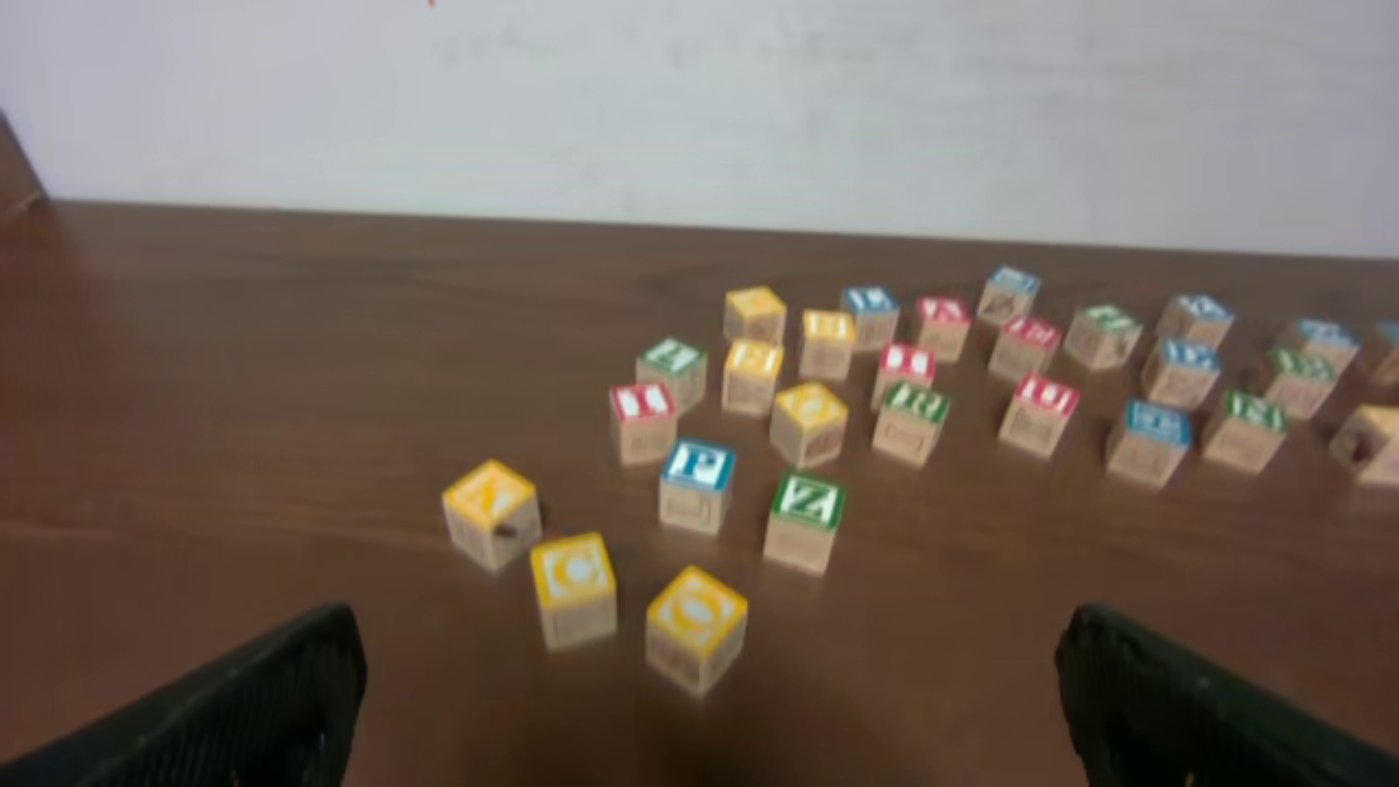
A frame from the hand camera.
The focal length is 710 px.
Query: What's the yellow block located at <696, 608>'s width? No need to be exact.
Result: Close to 0.03 m.
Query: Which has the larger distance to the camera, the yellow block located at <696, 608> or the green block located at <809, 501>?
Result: The green block, it's more distant.
